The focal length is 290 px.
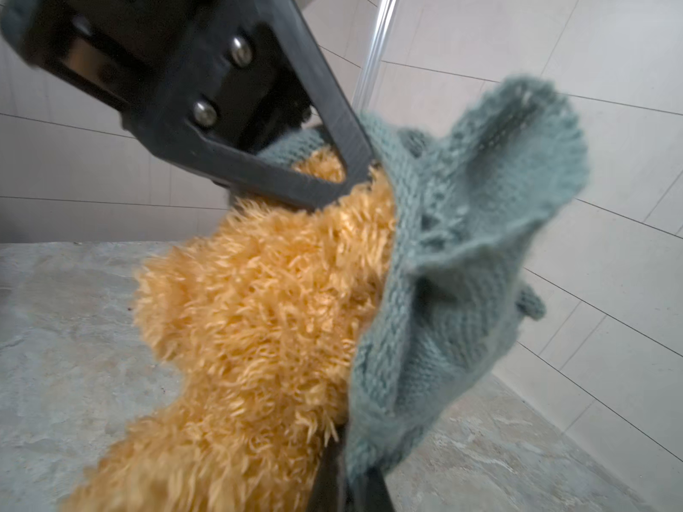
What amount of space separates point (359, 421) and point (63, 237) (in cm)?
72.7

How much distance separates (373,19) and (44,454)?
0.939m

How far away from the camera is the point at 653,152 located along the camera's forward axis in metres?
0.426

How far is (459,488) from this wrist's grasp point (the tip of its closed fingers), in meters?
0.357

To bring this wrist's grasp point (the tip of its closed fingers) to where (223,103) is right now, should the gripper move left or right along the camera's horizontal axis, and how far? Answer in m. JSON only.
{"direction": "left", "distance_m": 0.035}

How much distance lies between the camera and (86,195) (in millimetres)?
553

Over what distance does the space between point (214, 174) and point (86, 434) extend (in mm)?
336

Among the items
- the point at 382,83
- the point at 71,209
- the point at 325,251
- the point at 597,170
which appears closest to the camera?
the point at 325,251

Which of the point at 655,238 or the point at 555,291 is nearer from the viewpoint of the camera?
the point at 655,238

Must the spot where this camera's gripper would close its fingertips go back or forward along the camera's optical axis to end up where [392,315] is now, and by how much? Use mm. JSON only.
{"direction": "back", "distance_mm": 25}

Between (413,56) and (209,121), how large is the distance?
76.4 cm

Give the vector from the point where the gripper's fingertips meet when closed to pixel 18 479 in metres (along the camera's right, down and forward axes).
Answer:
(-0.270, 0.118, 0.138)

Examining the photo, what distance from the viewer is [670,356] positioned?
0.410 meters

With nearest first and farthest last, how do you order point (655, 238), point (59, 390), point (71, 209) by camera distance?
point (59, 390) < point (655, 238) < point (71, 209)

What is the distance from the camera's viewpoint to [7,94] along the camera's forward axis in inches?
17.70

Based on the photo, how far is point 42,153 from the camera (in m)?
0.496

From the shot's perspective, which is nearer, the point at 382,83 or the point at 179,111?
the point at 179,111

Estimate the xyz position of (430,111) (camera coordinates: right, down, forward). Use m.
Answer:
(0.204, -0.306, 0.680)

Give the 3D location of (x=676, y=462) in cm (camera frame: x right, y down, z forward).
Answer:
(49.0, 28.1, 40.2)

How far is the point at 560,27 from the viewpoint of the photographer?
505mm

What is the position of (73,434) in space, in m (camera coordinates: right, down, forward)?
(-0.259, 0.161, 0.267)

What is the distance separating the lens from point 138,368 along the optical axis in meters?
0.346

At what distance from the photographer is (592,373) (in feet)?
1.550

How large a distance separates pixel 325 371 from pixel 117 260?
1.900 feet

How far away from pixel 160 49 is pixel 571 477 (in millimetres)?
617

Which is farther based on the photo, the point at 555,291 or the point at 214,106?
the point at 555,291

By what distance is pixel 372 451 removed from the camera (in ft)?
0.230
